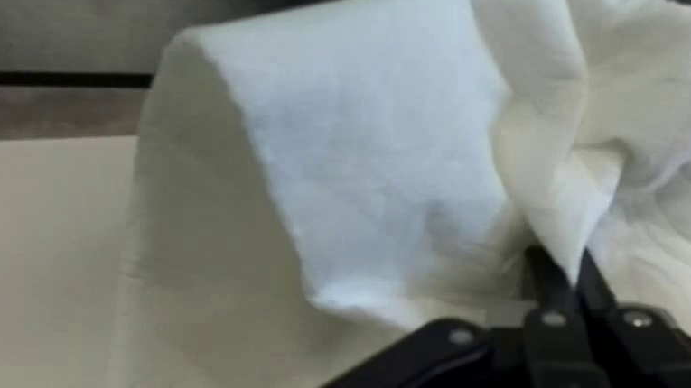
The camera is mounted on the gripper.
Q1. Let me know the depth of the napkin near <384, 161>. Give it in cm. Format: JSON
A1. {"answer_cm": 15.0}

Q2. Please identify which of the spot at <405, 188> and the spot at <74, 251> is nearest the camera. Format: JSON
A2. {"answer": "spot at <405, 188>"}

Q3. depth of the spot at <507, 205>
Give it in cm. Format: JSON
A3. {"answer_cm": 15.3}

